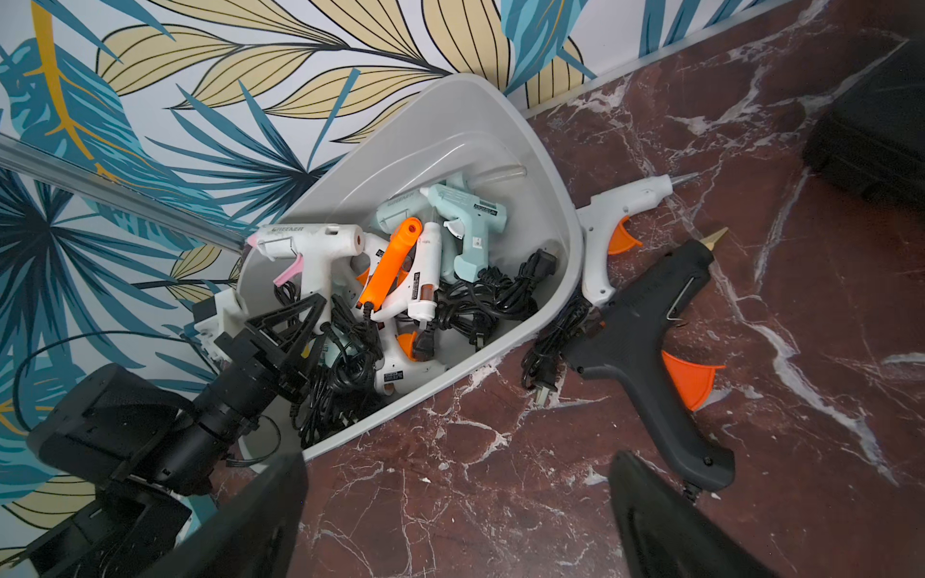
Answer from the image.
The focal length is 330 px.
**Question:** If the two vertical halves of the frame changed places, would the orange trigger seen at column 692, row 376 be found to the right of the centre line?
**Answer:** No

**Question:** In a list sorted by decreasing x-coordinate, would an object exactly at the image centre come before or after the orange trigger?
**Answer:** After

